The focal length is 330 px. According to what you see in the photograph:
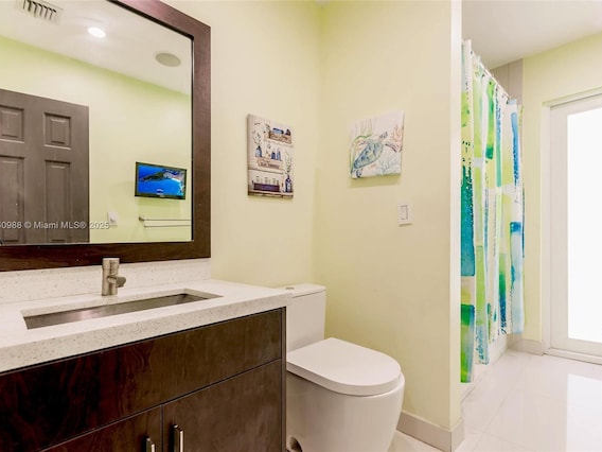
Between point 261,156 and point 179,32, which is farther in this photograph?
point 261,156

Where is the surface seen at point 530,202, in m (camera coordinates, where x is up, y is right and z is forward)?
(0.20, 1.97, 2.77)

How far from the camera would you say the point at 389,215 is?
5.78 ft

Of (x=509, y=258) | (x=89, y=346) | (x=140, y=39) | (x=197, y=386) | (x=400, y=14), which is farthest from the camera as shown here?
(x=509, y=258)

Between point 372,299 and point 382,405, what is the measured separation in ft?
2.13

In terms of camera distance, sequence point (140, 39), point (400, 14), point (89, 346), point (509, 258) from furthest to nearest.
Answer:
point (509, 258)
point (400, 14)
point (140, 39)
point (89, 346)

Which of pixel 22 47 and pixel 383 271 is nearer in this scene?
pixel 22 47

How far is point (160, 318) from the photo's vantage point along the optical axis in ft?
2.73

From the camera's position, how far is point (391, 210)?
5.75 ft

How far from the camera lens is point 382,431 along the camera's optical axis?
4.23ft

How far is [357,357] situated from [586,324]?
230 centimetres

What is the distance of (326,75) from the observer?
211 centimetres

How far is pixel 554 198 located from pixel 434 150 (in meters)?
1.88

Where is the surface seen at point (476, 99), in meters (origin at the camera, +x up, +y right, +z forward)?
(0.76, 1.05, 1.94)

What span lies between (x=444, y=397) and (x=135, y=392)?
1.37 metres

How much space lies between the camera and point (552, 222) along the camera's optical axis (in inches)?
108

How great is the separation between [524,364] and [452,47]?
2387 millimetres

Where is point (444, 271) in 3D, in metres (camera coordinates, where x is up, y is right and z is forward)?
(-0.21, 0.68, 1.55)

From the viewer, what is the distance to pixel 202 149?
4.83ft

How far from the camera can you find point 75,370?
0.71m

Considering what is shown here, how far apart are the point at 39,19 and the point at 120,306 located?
3.21ft

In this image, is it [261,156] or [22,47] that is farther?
[261,156]

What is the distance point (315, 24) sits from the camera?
6.95 feet
